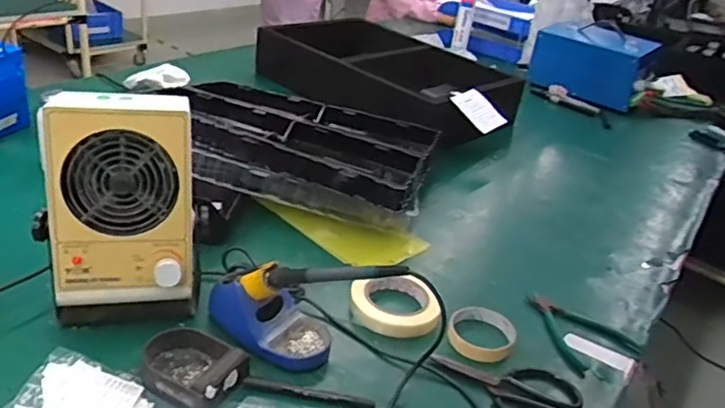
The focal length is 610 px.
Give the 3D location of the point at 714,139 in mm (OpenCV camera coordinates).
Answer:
(900, -166, 1568)

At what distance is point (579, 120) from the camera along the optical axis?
152.9 cm

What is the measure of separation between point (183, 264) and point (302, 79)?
813mm

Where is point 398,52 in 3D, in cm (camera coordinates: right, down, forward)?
(8.6, -35.6, 144.6)

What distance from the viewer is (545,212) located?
109.2cm

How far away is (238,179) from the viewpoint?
0.905 metres

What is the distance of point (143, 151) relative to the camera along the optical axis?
625 mm

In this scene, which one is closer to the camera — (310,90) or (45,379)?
(45,379)

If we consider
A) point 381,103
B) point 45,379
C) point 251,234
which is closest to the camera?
point 45,379

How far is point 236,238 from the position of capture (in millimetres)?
890

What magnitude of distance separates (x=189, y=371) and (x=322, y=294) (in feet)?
0.655

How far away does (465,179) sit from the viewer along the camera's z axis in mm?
1172

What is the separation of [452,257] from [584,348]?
8.72 inches

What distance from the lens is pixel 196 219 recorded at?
0.694 metres

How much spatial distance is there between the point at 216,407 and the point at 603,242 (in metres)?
0.694

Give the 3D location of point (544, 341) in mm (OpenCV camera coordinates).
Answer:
(225, 170, 758)

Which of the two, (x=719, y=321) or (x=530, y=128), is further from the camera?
(x=719, y=321)

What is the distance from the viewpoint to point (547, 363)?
726 mm

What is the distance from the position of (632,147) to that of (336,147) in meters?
0.769

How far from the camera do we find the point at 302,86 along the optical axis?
1403 millimetres

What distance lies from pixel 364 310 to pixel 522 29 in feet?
4.221

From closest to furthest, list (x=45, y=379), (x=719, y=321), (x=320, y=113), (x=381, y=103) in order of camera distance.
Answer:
(x=45, y=379)
(x=320, y=113)
(x=381, y=103)
(x=719, y=321)
